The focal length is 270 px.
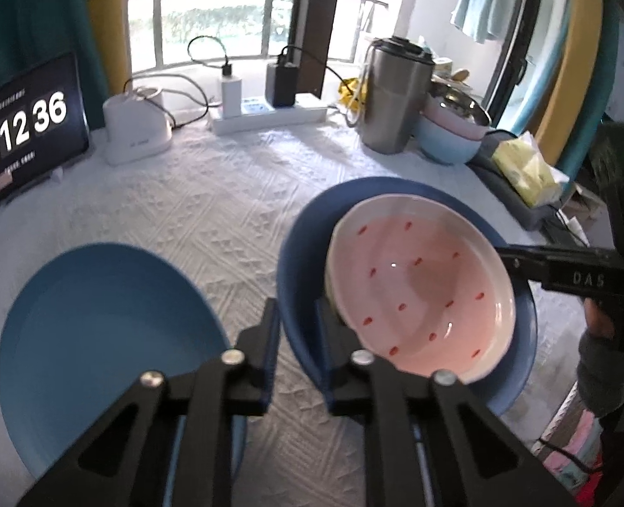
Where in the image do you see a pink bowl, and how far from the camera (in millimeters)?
(420, 282), 170 millimeters

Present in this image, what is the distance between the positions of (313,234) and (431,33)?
8.435 ft

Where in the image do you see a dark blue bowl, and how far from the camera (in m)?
[305, 243], 0.145 m

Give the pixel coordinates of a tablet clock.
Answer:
(21, 134)

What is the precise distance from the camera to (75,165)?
0.250m

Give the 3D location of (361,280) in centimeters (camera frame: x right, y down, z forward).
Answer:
(3.1, 1.7, 16.3)

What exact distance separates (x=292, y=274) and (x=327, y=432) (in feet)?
0.359

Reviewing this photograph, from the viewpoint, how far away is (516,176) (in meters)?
0.325

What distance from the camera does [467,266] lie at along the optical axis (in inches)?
6.16

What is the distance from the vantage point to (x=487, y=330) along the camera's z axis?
0.127 meters

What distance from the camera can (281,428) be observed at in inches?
5.64

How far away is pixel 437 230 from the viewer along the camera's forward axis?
0.162m

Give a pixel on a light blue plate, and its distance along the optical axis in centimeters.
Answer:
(103, 329), 14.5 centimeters

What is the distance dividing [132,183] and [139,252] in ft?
0.535

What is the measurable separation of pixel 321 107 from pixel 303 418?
0.416 m

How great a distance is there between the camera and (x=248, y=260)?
0.219 meters

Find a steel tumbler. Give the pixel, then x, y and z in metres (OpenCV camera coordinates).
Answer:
(394, 95), at (0.109, -0.201, 0.287)

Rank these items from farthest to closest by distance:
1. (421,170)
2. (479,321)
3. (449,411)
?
(421,170)
(479,321)
(449,411)

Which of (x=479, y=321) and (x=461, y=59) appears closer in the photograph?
(x=479, y=321)

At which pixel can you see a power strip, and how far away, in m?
(269, 112), 0.347 m

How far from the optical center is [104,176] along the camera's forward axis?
0.249 m

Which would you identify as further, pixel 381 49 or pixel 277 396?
pixel 381 49

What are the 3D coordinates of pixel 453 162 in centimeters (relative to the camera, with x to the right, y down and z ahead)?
(22.4, -13.9, 35.6)
